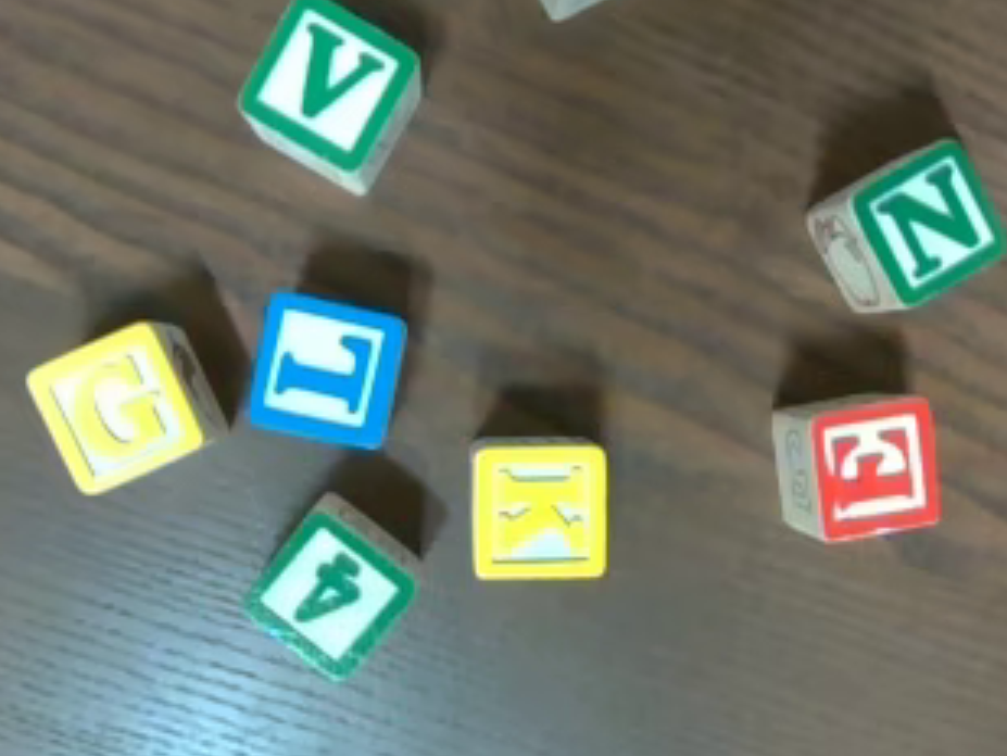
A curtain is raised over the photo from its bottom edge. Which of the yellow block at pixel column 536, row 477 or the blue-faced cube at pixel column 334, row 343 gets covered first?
The yellow block
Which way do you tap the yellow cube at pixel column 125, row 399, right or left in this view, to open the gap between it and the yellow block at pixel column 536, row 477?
Left
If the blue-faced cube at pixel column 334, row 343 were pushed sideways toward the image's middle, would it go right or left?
Right
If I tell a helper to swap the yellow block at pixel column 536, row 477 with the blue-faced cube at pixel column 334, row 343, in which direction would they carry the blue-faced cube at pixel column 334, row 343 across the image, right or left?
Right
